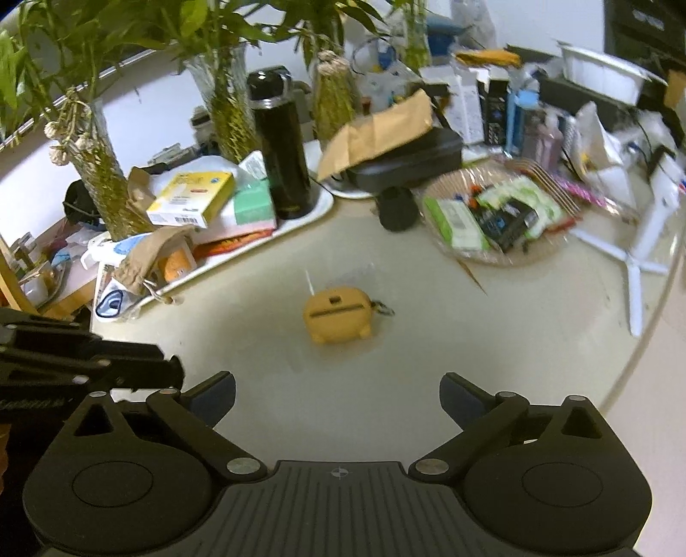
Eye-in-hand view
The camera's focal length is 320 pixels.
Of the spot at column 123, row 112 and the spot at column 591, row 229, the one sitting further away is the spot at column 123, row 112.
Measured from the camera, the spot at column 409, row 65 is 59.5 centimeters away.
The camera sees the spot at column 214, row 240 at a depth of 45.9 centimeters.
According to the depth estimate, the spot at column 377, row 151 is 42.3 centimeters from the camera.
